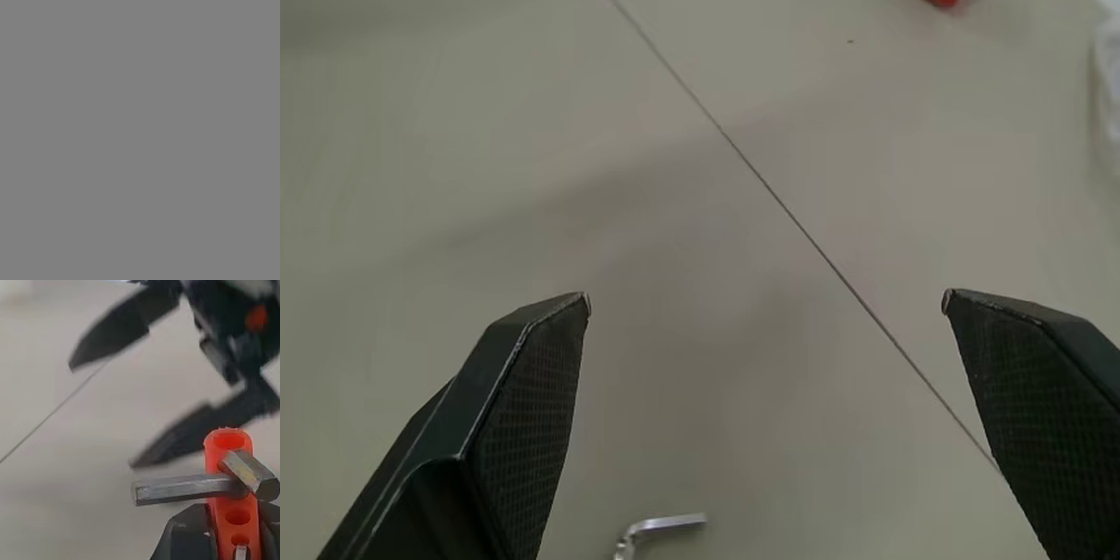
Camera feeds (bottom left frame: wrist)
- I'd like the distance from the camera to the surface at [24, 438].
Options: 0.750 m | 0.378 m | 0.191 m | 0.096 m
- 0.378 m
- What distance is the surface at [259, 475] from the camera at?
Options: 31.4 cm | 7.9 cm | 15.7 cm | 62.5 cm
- 7.9 cm
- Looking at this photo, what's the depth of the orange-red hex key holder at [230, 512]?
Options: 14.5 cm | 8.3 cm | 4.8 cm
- 8.3 cm
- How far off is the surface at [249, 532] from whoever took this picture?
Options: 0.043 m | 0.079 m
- 0.079 m
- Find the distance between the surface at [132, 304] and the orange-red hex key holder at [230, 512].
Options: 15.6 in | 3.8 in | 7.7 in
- 7.7 in
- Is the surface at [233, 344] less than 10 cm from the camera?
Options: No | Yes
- No
